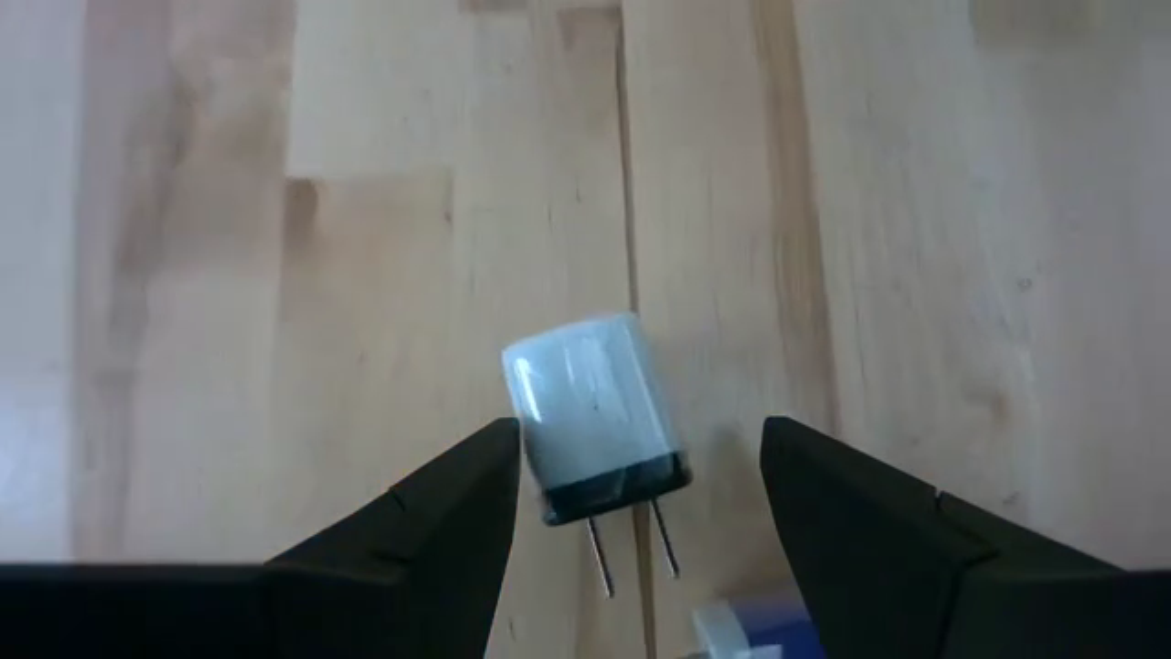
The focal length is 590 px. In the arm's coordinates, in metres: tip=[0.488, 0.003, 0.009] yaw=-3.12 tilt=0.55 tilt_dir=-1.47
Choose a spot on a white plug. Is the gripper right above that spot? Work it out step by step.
White plug: at (590, 425)
Spot straight below the gripper: (645, 438)
Offset right in the picture ≈ -0.010 m
Offset up in the picture ≈ 0.002 m
Picture right, in the arm's axes = (cos(yaw), sin(yaw)) = (cos(-3.12), sin(-3.12)) = (-1.000, -0.022)
Picture up, in the arm's axes = (-sin(yaw), cos(yaw)) = (0.022, -1.000)
Move = offset right · picture right + offset up · picture up = -0.010 · (-1.000, -0.022) + 0.002 · (0.022, -1.000) = (0.010, -0.002) m
Goal = tip + move = (0.488, 0.003) + (0.010, -0.002) = (0.498, 0.001) m
Distance to move = √(0.010² + (-0.002)²) = 0.010 m
Lined up (within 0.02 m)? 0.010 < 0.02, so yes
